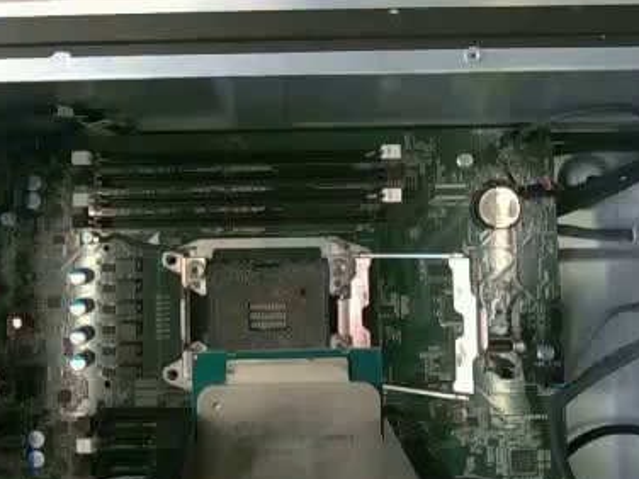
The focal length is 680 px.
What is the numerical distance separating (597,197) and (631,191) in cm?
2.4

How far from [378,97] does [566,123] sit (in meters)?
0.119

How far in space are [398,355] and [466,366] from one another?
3.2 cm

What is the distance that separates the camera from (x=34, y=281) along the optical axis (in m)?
0.323

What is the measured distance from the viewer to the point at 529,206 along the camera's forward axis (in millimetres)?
344

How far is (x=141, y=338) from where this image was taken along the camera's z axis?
0.327 metres

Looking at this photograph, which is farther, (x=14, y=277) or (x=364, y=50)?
(x=14, y=277)

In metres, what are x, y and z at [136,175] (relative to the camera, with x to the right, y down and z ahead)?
(-0.090, -0.031, 0.325)

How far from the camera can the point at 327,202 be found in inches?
13.14

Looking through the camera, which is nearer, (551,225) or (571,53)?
(571,53)

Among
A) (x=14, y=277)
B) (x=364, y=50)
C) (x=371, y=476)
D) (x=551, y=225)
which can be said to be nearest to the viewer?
(x=371, y=476)

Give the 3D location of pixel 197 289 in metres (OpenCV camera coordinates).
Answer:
(-0.059, 0.024, 0.327)

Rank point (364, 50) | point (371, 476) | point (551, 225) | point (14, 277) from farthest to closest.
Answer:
point (551, 225) → point (14, 277) → point (364, 50) → point (371, 476)

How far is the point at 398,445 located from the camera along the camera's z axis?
14.9cm

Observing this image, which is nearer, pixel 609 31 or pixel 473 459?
pixel 609 31

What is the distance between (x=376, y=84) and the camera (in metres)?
0.245

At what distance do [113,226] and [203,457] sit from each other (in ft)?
0.622

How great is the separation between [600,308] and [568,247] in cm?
3.4

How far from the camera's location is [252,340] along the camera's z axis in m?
0.329

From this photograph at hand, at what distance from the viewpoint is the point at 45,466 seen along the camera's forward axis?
32.2cm

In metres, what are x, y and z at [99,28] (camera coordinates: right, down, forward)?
(-0.062, -0.059, 0.180)

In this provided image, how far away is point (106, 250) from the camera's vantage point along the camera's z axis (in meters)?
0.325

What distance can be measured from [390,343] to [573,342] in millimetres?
95
